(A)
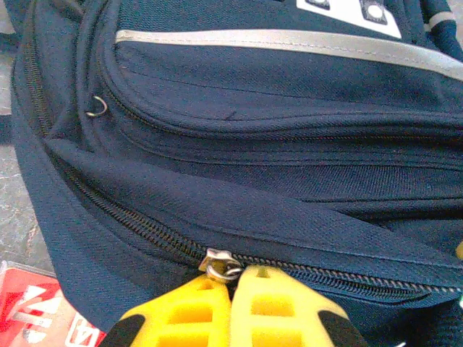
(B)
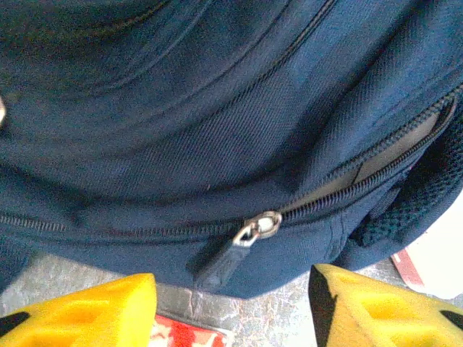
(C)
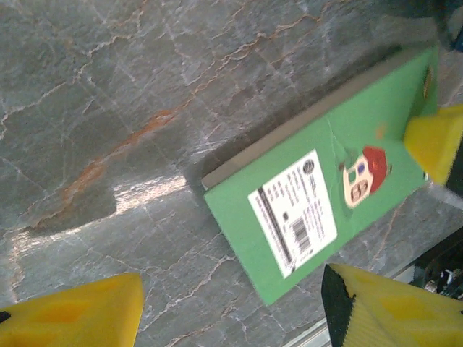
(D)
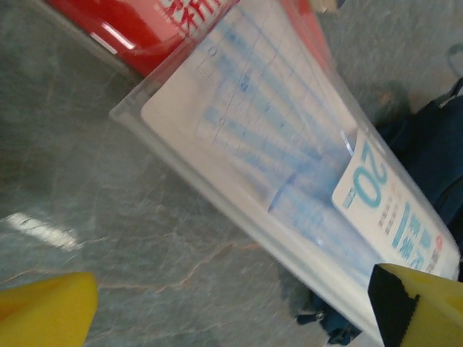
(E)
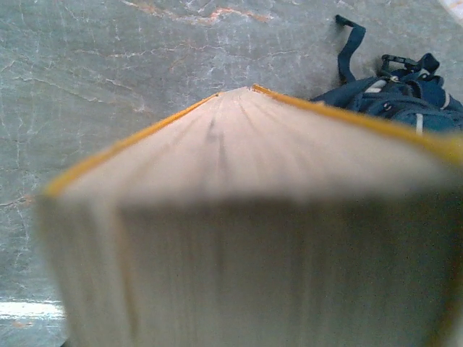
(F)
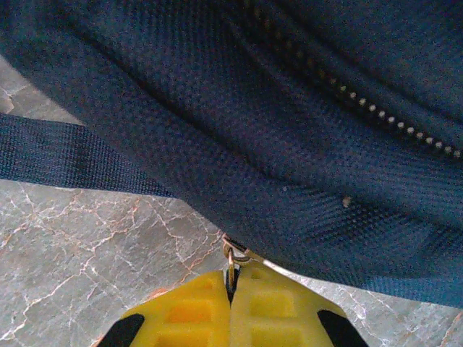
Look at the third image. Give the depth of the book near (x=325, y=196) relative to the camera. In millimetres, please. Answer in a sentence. The distance between the lens and the book near (x=325, y=196) is 151 mm.
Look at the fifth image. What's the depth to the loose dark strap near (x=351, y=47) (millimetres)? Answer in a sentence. The loose dark strap near (x=351, y=47) has a depth from the camera of 403 mm.
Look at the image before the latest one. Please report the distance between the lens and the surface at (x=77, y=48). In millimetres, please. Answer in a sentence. The picture puts the surface at (x=77, y=48) at a depth of 251 mm.
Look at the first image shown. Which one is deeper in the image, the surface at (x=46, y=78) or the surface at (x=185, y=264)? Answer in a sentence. Seen from the camera, of the surface at (x=185, y=264) and the surface at (x=46, y=78) the further one is the surface at (x=46, y=78).
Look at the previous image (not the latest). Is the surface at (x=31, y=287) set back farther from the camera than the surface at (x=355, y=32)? No.
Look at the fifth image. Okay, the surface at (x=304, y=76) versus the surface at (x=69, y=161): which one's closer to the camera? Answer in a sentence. The surface at (x=304, y=76) and the surface at (x=69, y=161) differ in depth, and the closer of them is the surface at (x=69, y=161).
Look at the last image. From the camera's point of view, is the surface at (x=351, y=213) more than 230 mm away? No.
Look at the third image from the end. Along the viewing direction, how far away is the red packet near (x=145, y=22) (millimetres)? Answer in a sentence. The camera depth at the red packet near (x=145, y=22) is 95 mm.
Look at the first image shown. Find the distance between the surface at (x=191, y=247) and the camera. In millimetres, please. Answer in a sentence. Along the camera's viewing axis, the surface at (x=191, y=247) is 88 mm out.
